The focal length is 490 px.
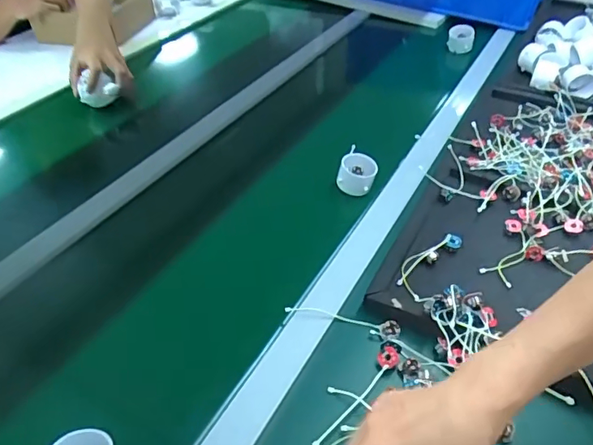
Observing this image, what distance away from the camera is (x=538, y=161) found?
68.5 cm

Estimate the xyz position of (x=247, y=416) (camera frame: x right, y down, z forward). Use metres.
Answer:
(-0.050, 0.195, 0.498)

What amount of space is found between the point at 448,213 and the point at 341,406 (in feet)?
0.986

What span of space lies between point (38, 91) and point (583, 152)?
1069mm

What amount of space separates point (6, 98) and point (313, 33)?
811 millimetres

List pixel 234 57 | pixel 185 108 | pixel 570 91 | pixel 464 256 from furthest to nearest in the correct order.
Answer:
pixel 234 57
pixel 185 108
pixel 570 91
pixel 464 256

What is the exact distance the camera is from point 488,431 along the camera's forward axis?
297 mm

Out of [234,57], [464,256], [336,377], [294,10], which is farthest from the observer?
[294,10]

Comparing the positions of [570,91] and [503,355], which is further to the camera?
[570,91]

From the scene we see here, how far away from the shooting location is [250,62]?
46.73 inches

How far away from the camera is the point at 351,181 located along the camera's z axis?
2.227 feet

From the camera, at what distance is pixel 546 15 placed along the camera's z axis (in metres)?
1.232

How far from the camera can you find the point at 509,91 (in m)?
0.879

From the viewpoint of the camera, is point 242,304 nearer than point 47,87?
Yes

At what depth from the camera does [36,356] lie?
113.6cm

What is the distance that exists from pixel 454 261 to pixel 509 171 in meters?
0.188

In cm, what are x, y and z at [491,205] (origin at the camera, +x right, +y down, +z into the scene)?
(25.5, -2.2, 63.9)

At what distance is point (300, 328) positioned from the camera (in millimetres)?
525

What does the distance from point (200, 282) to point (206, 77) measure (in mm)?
611

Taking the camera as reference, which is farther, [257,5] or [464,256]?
[257,5]

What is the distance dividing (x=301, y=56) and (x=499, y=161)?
0.532 metres

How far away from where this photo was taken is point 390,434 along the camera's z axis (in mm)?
314

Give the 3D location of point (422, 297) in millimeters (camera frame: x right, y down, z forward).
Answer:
(136, 81, 530)
